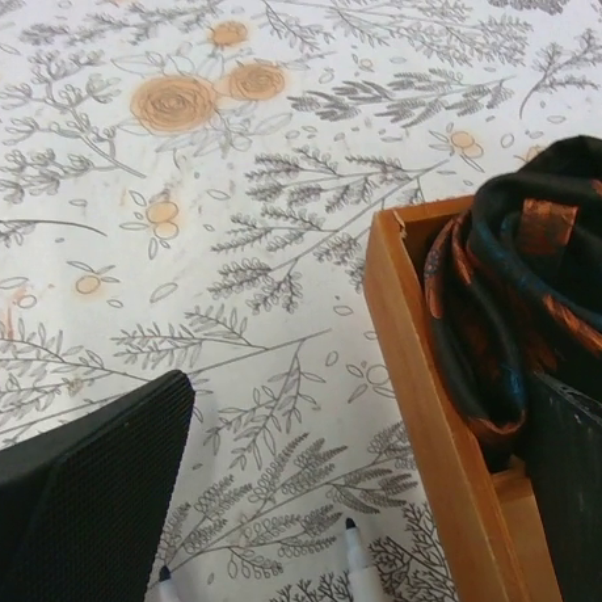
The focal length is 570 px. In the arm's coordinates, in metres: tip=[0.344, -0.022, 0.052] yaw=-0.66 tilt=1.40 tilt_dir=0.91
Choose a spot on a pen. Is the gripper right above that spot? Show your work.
Pen: pixel (367, 592)
Spot straight below the gripper: (346, 442)
Error right in the picture: about 0.007 m
Error up in the picture: about -0.045 m
Picture right, in the arm's axes = (cos(yaw), sin(yaw)) = (cos(-0.66), sin(-0.66)) = (0.790, -0.613)
Picture up, in the arm's axes = (-sin(yaw), cos(yaw)) = (0.613, 0.790)
Move = error right * picture right + error up * picture up = 0.007 * (0.790, -0.613) + (-0.045) * (0.613, 0.790) = (-0.022, -0.040) m
Goal = tip + move = (0.344, -0.022) + (-0.022, -0.040) = (0.322, -0.062) m
Distance to move = sqrt((-0.022)^2 + (-0.040)^2) = 0.046 m
Lined up (within 0.02 m)? 0.046 >= 0.02, so no
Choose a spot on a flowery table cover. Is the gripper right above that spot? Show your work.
Flowery table cover: pixel (101, 171)
Spot straight below the gripper: (346, 442)
Error right in the picture: about -0.107 m
Error up in the picture: about 0.116 m
Picture right, in the arm's axes = (cos(yaw), sin(yaw)) = (cos(-0.66), sin(-0.66)) = (0.790, -0.613)
Picture up, in the arm's axes = (-sin(yaw), cos(yaw)) = (0.613, 0.790)
Move = error right * picture right + error up * picture up = -0.107 * (0.790, -0.613) + 0.116 * (0.613, 0.790) = (-0.013, 0.157) m
Goal = tip + move = (0.344, -0.022) + (-0.013, 0.157) = (0.331, 0.135) m
Distance to move = sqrt((-0.013)^2 + 0.157^2) = 0.158 m
Lined up (within 0.02 m)? 0.158 >= 0.02, so no
